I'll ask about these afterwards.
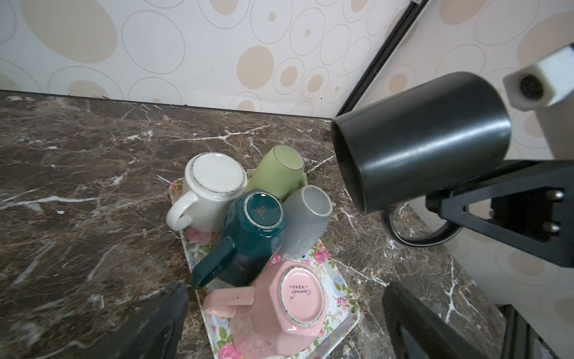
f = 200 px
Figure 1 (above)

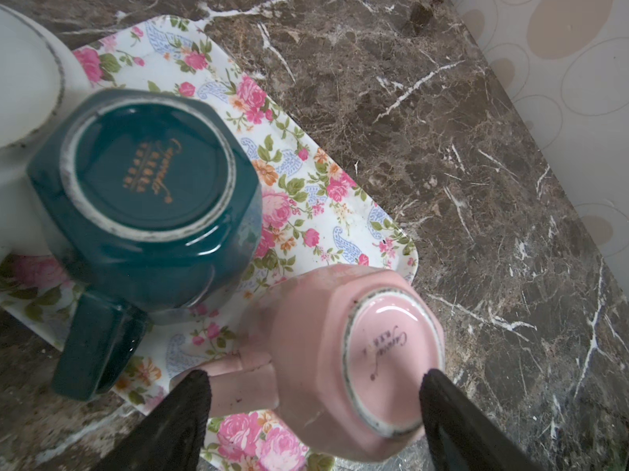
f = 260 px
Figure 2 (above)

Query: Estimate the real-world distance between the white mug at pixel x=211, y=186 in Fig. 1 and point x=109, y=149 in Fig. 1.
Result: 20.3 cm
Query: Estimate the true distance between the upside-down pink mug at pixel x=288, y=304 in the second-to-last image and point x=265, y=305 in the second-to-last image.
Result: 2.1 cm
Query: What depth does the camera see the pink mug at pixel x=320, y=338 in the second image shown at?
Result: 8.9 cm
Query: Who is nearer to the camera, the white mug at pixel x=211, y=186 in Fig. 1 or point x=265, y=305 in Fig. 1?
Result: point x=265, y=305 in Fig. 1
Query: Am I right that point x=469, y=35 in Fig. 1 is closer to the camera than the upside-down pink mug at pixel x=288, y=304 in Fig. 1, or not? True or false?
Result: false
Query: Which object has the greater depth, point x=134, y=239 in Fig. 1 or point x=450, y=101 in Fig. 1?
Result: point x=134, y=239 in Fig. 1
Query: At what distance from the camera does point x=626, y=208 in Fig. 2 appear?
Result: 45.7 cm
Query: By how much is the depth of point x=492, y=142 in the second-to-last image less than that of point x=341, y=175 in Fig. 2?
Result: 11.5 cm
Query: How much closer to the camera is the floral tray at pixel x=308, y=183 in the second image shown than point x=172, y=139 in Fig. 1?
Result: 14.4 cm
